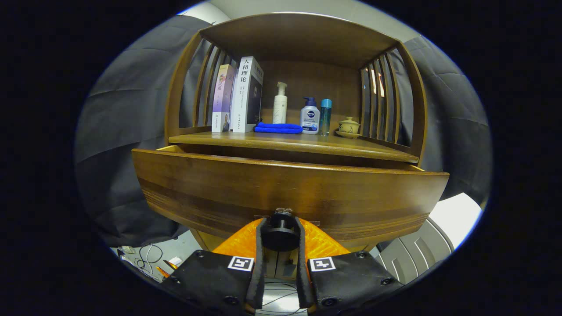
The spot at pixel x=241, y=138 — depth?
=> 256 mm.
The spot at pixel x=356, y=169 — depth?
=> 127 mm.
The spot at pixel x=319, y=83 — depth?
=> 486 mm.
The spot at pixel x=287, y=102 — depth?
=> 522 mm.
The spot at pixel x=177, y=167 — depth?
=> 145 mm.
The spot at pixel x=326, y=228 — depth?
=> 149 mm.
